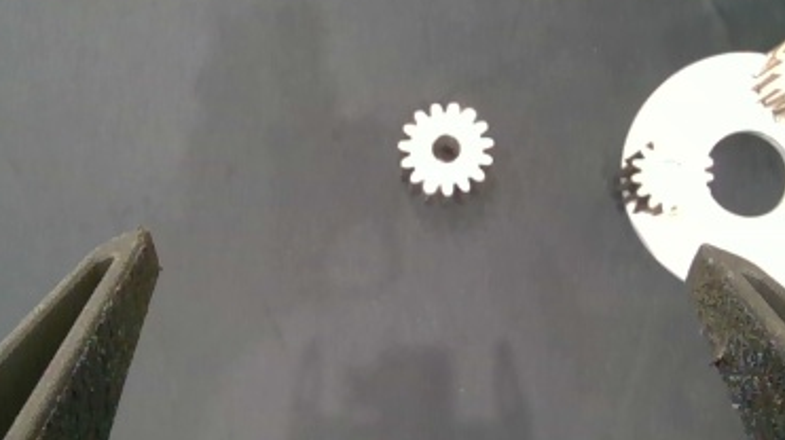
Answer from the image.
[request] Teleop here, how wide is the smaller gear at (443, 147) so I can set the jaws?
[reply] ~4.7 cm
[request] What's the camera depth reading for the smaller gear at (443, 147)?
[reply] ~39.3 cm
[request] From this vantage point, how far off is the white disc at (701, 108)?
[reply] ~39.5 cm
